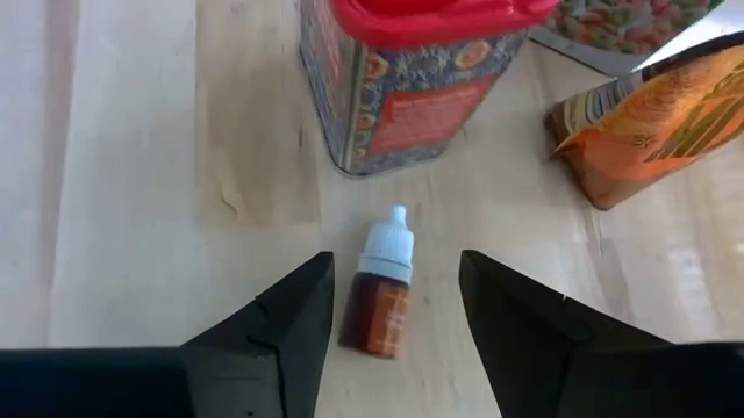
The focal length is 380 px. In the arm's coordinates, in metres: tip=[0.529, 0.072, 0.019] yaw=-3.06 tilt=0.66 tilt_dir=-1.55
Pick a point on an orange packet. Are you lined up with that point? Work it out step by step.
Orange packet: pixel (663, 116)
Where the gripper would land, going straight down: (403, 274)
Error right in the picture ≈ 0.063 m
Error up in the picture ≈ 0.036 m
Picture right, in the arm's axes = (cos(yaw), sin(yaw)) = (cos(-3.06), sin(-3.06)) = (-0.997, -0.082)
Picture up, in the arm's axes = (-sin(yaw), cos(yaw)) = (0.082, -0.997)
Move = error right × picture right + error up × picture up = 0.063 × (-0.997, -0.082) + 0.036 × (0.082, -0.997) = (-0.060, -0.041) m
Target = tip + move = (0.529, 0.072) + (-0.060, -0.041) = (0.469, 0.031) m
Length of the move = √((-0.060)² + (-0.041)²) = 0.073 m
Lined up (within 0.02 m)? 0.073 ≥ 0.02, so no
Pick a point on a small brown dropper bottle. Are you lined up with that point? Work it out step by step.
Small brown dropper bottle: pixel (378, 304)
Where the gripper would land, going straight down: (403, 274)
Error right in the picture ≈ -0.009 m
Error up in the picture ≈ -0.009 m
Picture right, in the arm's axes = (cos(yaw), sin(yaw)) = (cos(-3.06), sin(-3.06)) = (-0.997, -0.082)
Picture up, in the arm's axes = (-sin(yaw), cos(yaw)) = (0.082, -0.997)
Move = error right × picture right + error up × picture up = -0.009 × (-0.997, -0.082) + (-0.009) × (0.082, -0.997) = (0.008, 0.010) m
Target = tip + move = (0.529, 0.072) + (0.008, 0.010) = (0.537, 0.082) m
Length of the move = √(0.008² + 0.010²) = 0.013 m
Lined up (within 0.02 m)? 0.013 < 0.02, so yes
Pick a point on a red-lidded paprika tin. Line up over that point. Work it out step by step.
Red-lidded paprika tin: pixel (408, 80)
Where the gripper would land, going straight down: (403, 274)
Error right in the picture ≈ -0.005 m
Error up in the picture ≈ 0.036 m
Picture right, in the arm's axes = (cos(yaw), sin(yaw)) = (cos(-3.06), sin(-3.06)) = (-0.997, -0.082)
Picture up, in the arm's axes = (-sin(yaw), cos(yaw)) = (0.082, -0.997)
Move = error right × picture right + error up × picture up = -0.005 × (-0.997, -0.082) + 0.036 × (0.082, -0.997) = (0.008, -0.035) m
Target = tip + move = (0.529, 0.072) + (0.008, -0.035) = (0.537, 0.037) m
Length of the move = √(0.008² + (-0.035)²) = 0.036 m
Already lined up (within 0.02 m)? 0.036 ≥ 0.02, so no
